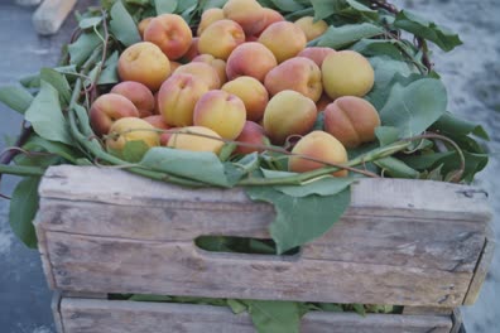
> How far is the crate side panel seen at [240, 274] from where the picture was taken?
Roughly 703 millimeters.
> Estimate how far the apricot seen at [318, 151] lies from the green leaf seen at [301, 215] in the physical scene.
Roughly 67 millimeters.
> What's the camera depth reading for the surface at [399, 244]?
Roughly 673 millimeters.
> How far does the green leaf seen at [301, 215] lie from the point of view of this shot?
Roughly 650 millimeters.
